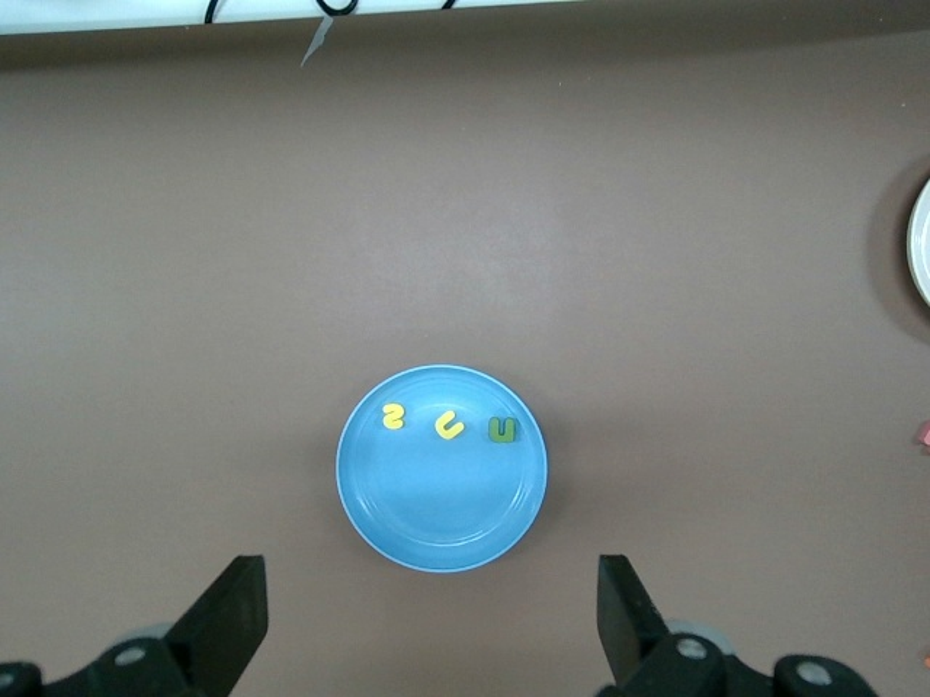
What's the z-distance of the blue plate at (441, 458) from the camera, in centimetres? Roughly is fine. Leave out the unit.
55

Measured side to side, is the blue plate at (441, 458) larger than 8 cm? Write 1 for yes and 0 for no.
1

